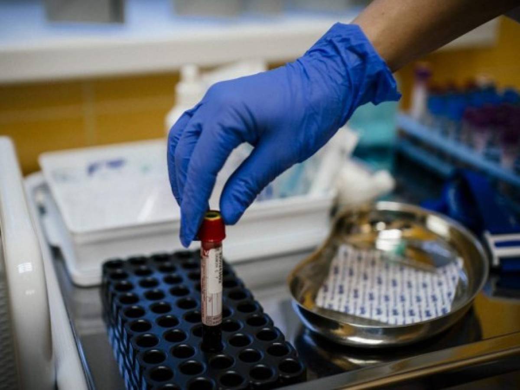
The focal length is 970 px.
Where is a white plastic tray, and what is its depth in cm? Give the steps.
Pixel: (160, 215)
Edge pixels: (37, 198), (326, 229)
Size in pixels = √((326 - 37)² + (229 - 198)²) = 291 px
Physical size ≈ 24.7 cm
Depth = focal length × physical size / size in pixels = 970 × 24.7 / 291 = 82.3 cm
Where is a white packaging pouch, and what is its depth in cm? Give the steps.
Pixel: (386, 287)
Edge pixels: (324, 282), (454, 294)
Size in pixels = √((454 - 324)² + (294 - 282)²) = 131 px
Physical size ≈ 10.2 cm
Depth = focal length × physical size / size in pixels = 970 × 10.2 / 131 = 75.5 cm
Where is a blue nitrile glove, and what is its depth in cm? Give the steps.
Pixel: (272, 121)
Edge pixels: (173, 190), (373, 50)
Size in pixels = √((373 - 173)² + (190 - 50)²) = 244 px
Physical size ≈ 16.3 cm
Depth = focal length × physical size / size in pixels = 970 × 16.3 / 244 = 64.8 cm
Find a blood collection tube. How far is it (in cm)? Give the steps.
Pixel: (211, 278)
Edge pixels: (211, 350), (212, 210)
Size in pixels = √((212 - 211)² + (350 - 210)²) = 140 px
Physical size ≈ 9.3 cm
Depth = focal length × physical size / size in pixels = 970 × 9.3 / 140 = 64.4 cm
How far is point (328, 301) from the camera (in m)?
0.736
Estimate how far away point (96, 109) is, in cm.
104.6
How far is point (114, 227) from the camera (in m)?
0.768
